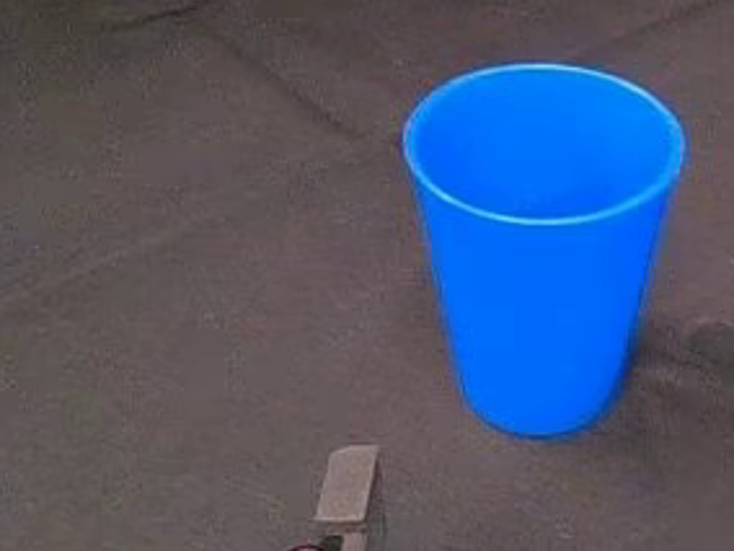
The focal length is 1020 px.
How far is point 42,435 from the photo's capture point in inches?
11.35

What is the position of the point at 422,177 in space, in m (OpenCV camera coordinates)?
(0.012, -0.022, 0.223)

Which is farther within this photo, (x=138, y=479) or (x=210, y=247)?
(x=210, y=247)

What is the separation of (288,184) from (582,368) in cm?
14.9

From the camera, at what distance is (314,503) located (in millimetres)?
263

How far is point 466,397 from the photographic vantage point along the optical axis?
28.1 centimetres

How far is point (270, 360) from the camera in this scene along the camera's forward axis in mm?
300

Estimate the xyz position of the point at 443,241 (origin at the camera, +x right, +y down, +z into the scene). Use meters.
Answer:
(0.018, -0.008, 0.231)

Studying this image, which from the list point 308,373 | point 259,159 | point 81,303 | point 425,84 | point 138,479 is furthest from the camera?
point 425,84

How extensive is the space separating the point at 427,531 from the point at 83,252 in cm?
15.4

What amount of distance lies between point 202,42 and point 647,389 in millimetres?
254

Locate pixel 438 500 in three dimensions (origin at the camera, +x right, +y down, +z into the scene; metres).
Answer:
(0.018, 0.055, 0.260)

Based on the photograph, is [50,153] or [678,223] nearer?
[678,223]

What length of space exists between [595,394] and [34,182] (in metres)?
0.22

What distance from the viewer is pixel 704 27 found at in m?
0.42

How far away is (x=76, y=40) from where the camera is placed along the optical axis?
44.9 centimetres

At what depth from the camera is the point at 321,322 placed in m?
0.31

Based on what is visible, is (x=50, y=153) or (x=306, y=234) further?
(x=50, y=153)

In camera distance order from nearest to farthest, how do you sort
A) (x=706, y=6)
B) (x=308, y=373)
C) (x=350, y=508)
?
(x=350, y=508) → (x=308, y=373) → (x=706, y=6)

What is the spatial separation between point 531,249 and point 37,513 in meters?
0.14

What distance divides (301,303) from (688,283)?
0.12m

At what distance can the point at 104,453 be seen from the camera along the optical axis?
0.28 meters

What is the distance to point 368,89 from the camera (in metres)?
0.40
